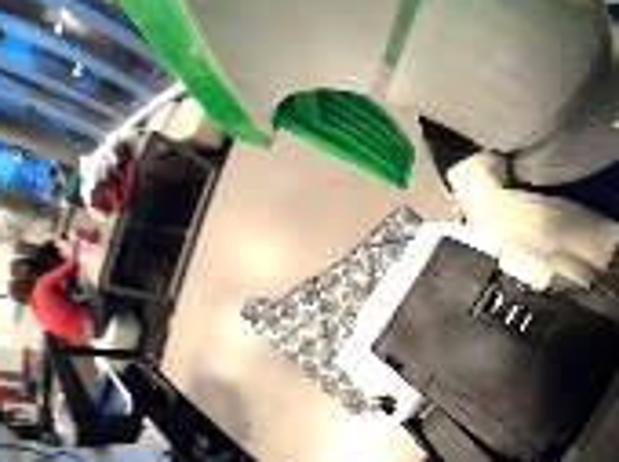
> Which is closer to where the photo was taken from, the spot at pixel (340,416) or the spot at pixel (158,154)?
spot at pixel (340,416)
> which one closer to camera, the spot at pixel (71,281) or the spot at pixel (85,409)?
spot at pixel (85,409)
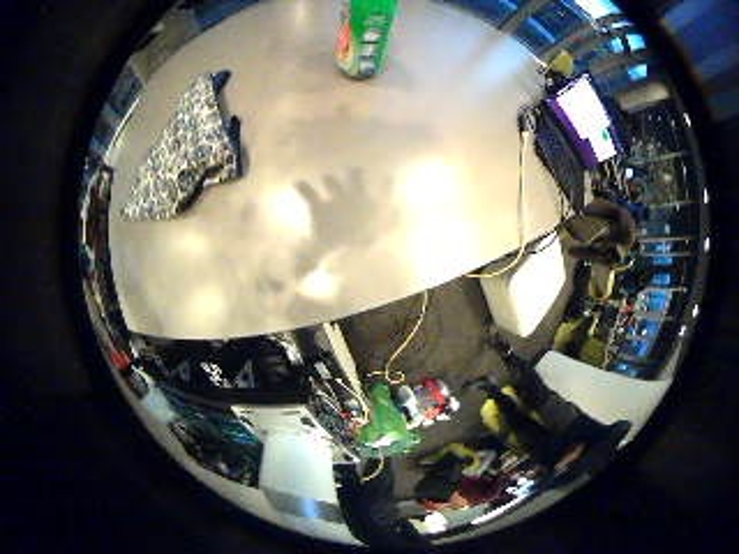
> Which is closer to where the photo was taken from, the spot at pixel (416,155) or the spot at pixel (513,312)?
spot at pixel (416,155)
> which one closer to camera, the spot at pixel (278,273) or the spot at pixel (396,363)?
spot at pixel (278,273)
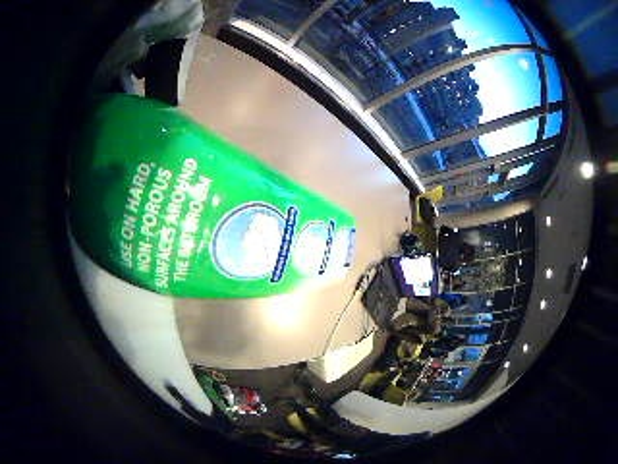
> Which is closer to where the photo was taken from, the spot at pixel (429,186) or the spot at pixel (292,310)?
spot at pixel (292,310)
> which one closer to camera, the spot at pixel (263,134) or the spot at pixel (290,91)?
spot at pixel (263,134)
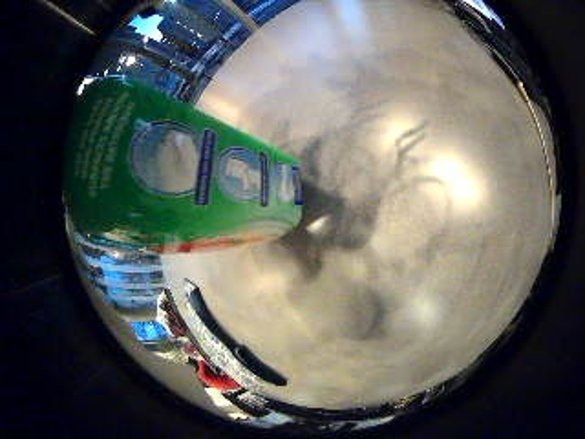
> Which is closer to where the photo was taken from, the spot at pixel (335,275) or the spot at pixel (295,83)?
spot at pixel (335,275)
> which one closer to camera, the spot at pixel (415,128) or the spot at pixel (240,85)?
spot at pixel (415,128)
